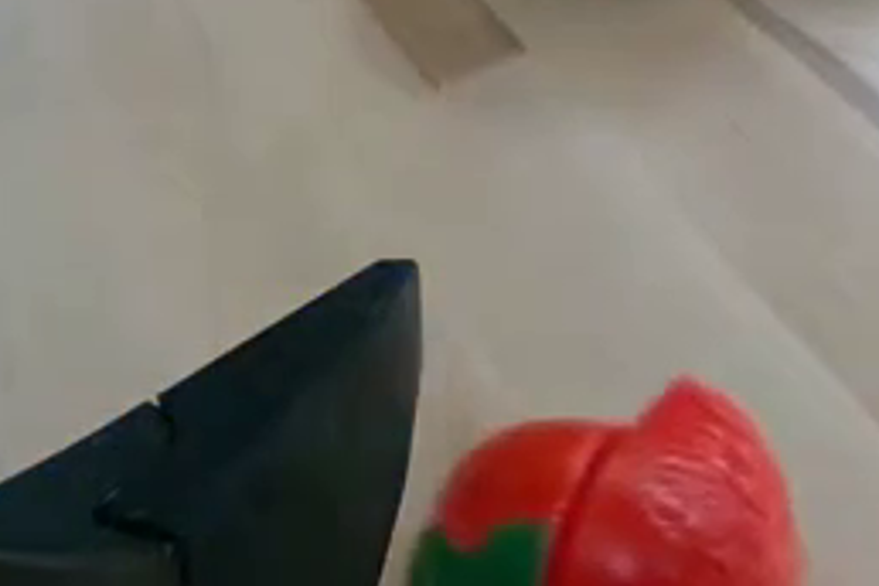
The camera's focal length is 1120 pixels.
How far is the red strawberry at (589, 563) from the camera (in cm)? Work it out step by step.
Real size ~ 4.4 cm
Edge pixels: (410, 563), (802, 563)
Size in pixels = 802 - 410 = 392 px
Depth = focal length * real size / size in pixels = 1120 * 4.4 / 392 = 12.6 cm
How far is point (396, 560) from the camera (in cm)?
15.7
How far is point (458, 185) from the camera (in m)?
0.208
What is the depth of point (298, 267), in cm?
19.5
